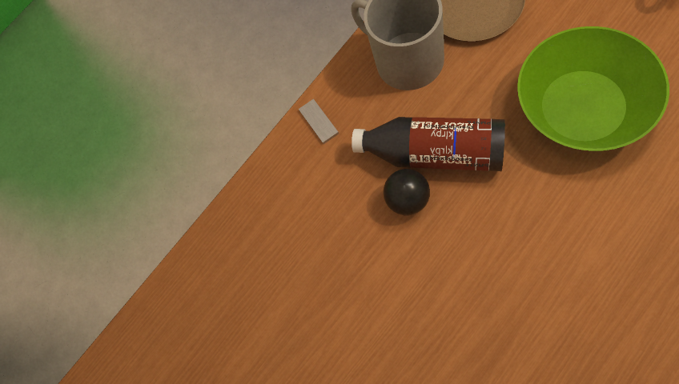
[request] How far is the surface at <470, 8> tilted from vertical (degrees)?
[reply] approx. 90 deg
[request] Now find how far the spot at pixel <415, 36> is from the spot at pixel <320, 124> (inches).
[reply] approx. 7.2 inches
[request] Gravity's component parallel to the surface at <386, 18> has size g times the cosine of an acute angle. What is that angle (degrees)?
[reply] approx. 0 deg
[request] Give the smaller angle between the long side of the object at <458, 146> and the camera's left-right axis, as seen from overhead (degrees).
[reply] approx. 7 deg
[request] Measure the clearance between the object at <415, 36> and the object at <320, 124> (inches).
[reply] approx. 3.7 inches
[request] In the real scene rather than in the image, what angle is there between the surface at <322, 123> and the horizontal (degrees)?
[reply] approx. 0 deg
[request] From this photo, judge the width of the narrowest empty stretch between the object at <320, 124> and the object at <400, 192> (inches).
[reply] approx. 4.3 inches
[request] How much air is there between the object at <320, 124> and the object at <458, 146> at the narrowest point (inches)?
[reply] approx. 1.4 inches
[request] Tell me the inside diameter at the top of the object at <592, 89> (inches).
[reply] approx. 6.3 inches
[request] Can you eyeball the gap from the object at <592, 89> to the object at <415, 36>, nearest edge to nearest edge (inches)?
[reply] approx. 4.0 inches
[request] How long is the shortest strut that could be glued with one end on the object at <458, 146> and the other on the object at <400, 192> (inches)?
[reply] approx. 0.2 inches
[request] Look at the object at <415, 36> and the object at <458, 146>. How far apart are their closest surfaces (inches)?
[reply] approx. 2.3 inches
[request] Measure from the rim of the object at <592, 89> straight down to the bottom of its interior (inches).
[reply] approx. 1.8 inches
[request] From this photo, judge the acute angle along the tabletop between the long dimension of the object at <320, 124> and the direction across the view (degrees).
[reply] approx. 57 deg
